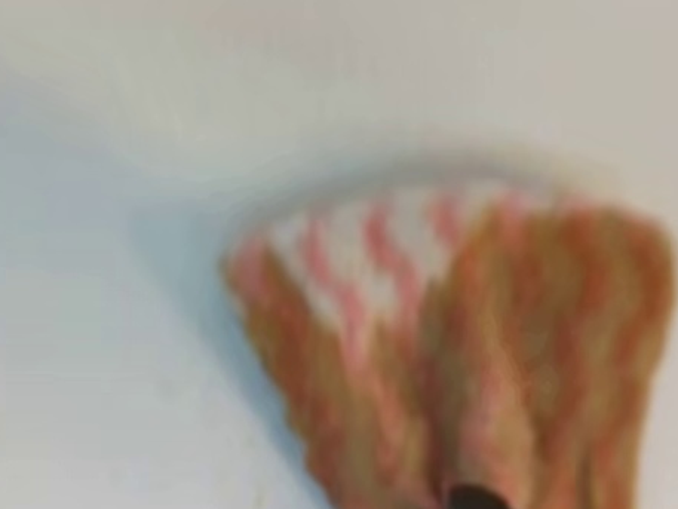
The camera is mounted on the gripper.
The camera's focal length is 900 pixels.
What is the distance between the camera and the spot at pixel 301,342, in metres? Roughly 0.190 metres from the viewpoint.
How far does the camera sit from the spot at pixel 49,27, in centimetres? The camera is 19.7 centimetres from the spot at pixel 49,27.
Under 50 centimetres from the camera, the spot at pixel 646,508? yes
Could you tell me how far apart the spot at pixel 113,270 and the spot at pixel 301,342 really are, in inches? Looks like 1.8 inches.
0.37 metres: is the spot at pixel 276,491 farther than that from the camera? no
